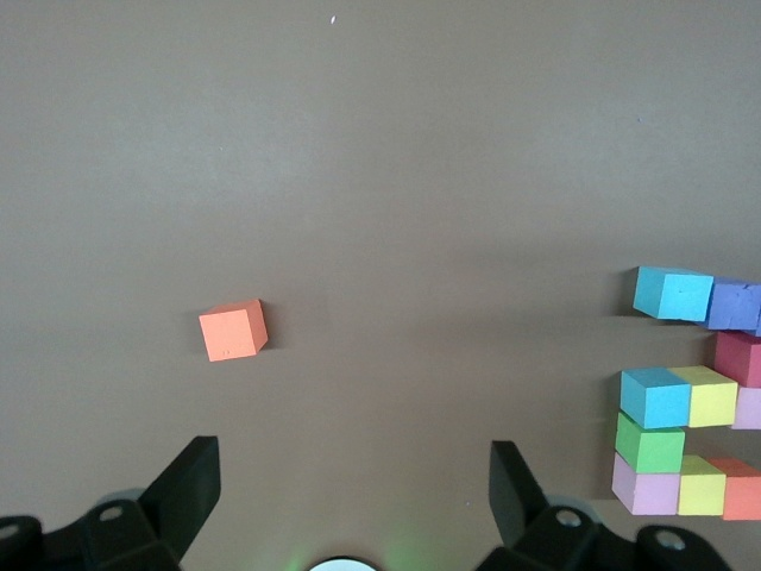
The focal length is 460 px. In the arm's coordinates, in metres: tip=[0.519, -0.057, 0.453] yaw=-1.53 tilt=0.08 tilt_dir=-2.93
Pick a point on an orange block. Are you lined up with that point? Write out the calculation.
Orange block: at (233, 327)
Going straight down, the gripper lands at: (371, 279)
Offset right in the image: about -0.170 m
Offset up in the image: about -0.046 m
Image right, in the arm's axes = (cos(yaw), sin(yaw)) = (cos(-1.53), sin(-1.53)) = (0.041, -0.999)
Image up, in the arm's axes = (-sin(yaw), cos(yaw)) = (0.999, 0.041)
Move = offset right * image right + offset up * image up = -0.170 * (0.041, -0.999) + (-0.046) * (0.999, 0.041) = (-0.053, 0.168) m
Goal = tip + move = (0.519, -0.057) + (-0.053, 0.168) = (0.466, 0.111) m
Length of the move = sqrt((-0.053)^2 + 0.168^2) = 0.176 m
Lined up (within 0.02 m)? 0.176 >= 0.02, so no
